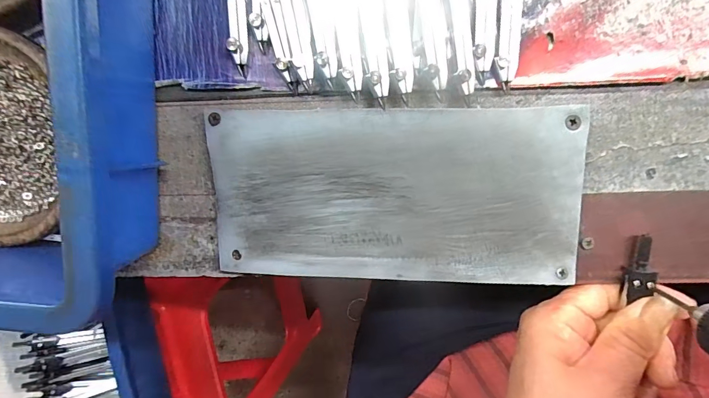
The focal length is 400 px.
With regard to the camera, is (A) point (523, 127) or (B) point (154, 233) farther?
(B) point (154, 233)

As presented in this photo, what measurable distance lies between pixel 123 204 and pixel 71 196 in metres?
0.03

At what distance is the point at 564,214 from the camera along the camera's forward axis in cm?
21.0

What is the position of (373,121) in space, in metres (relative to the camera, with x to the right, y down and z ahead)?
(0.010, -0.041, 0.212)

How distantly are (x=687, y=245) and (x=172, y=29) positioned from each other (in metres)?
0.30

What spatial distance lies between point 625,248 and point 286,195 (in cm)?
18.9

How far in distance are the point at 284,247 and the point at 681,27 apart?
0.770 ft

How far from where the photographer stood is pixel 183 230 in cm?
23.9

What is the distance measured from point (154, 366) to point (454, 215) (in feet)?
1.22

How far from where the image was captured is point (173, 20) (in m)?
0.22

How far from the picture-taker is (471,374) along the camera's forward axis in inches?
11.99

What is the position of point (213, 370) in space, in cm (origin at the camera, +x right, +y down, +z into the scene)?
(-18.1, 22.0, 50.8)

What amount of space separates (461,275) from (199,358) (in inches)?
15.61

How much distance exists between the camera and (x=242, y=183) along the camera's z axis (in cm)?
22.3

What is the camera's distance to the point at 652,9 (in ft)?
0.65

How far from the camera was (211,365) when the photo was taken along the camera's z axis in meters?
0.51

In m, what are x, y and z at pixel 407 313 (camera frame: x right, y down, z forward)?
(0.047, 0.102, 0.350)

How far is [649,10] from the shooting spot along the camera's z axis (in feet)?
0.65

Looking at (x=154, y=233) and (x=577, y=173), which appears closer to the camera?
(x=577, y=173)

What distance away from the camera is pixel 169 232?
0.24m

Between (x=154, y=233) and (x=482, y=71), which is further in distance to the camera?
(x=154, y=233)
